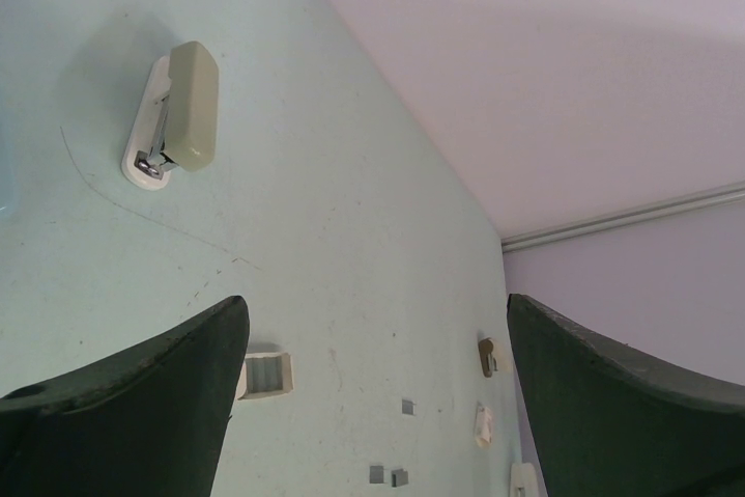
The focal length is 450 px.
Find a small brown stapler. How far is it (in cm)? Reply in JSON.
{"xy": [487, 356], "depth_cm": 76.5}
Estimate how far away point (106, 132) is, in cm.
27.8
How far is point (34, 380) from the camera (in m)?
0.219
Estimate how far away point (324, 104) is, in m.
0.511
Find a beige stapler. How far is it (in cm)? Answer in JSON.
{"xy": [172, 114], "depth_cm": 27.2}
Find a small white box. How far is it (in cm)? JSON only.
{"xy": [266, 374], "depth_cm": 34.7}
